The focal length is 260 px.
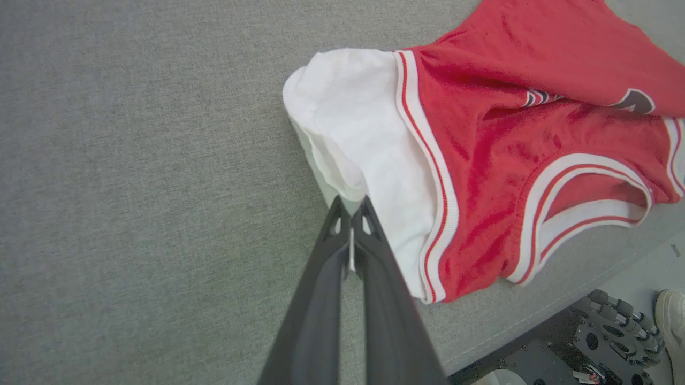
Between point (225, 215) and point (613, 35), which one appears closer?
point (225, 215)

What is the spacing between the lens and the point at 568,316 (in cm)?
44.2

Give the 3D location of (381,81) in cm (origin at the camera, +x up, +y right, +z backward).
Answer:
(6.7, 2.6, -17.1)

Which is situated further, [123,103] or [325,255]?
[123,103]

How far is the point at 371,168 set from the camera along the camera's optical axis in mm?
158

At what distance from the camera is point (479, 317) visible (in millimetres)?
168

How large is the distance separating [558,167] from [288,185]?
0.648ft

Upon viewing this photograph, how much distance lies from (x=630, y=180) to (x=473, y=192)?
147 mm

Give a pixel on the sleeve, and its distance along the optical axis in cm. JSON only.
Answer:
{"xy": [364, 123], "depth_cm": 16.6}

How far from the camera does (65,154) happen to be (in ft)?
0.453

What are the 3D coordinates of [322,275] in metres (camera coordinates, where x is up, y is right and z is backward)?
(-0.024, -0.005, -0.069)

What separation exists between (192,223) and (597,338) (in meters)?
0.631

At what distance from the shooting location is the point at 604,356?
402 mm

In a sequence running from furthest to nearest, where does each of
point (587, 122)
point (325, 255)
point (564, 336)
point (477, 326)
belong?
point (564, 336) > point (587, 122) > point (477, 326) > point (325, 255)

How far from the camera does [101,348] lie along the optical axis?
0.122 meters

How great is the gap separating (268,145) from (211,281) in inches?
3.28

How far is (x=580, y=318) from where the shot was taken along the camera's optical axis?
0.434 metres

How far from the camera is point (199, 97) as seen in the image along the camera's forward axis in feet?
0.520
